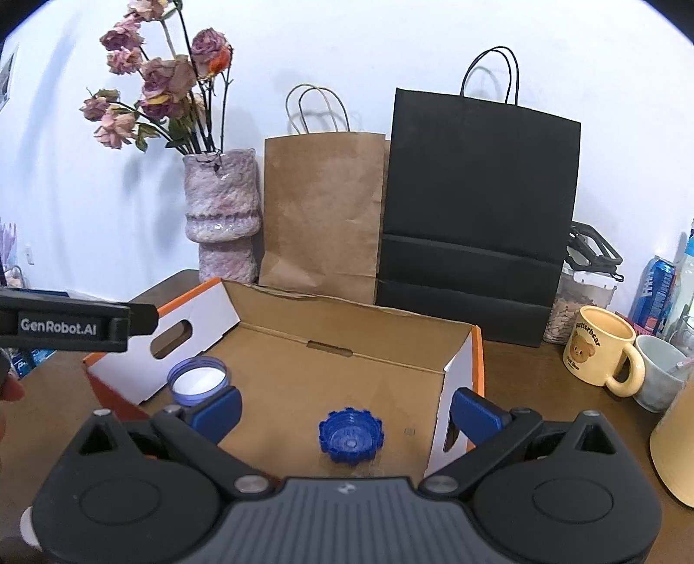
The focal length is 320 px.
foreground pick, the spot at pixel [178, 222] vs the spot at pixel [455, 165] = the spot at pixel [455, 165]
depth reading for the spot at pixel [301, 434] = 274 mm
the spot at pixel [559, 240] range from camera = 349 mm
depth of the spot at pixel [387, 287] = 446 mm
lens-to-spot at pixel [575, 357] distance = 349 mm
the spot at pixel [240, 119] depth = 493 mm
